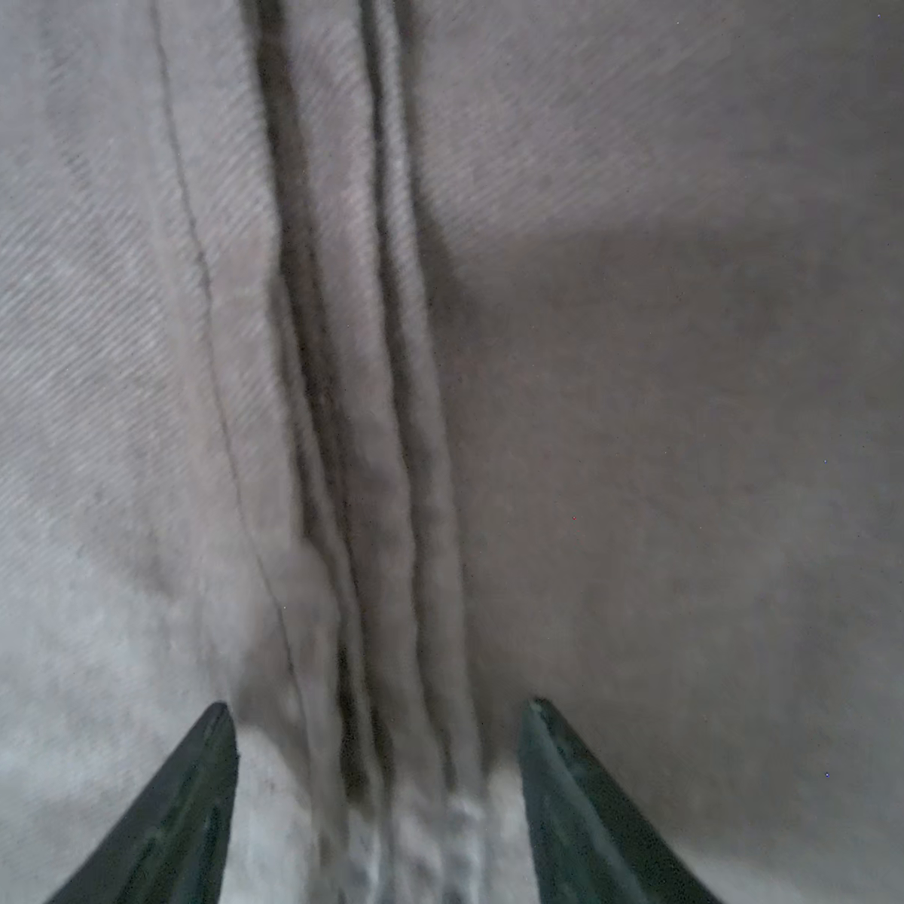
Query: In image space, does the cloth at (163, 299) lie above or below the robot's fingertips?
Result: Above.
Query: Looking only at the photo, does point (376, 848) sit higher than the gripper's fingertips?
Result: No.
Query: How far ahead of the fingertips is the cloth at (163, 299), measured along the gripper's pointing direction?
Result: About 25 mm.
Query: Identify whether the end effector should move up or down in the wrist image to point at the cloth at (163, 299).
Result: Up.
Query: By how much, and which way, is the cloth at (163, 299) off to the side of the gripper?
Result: Left by 39 mm.
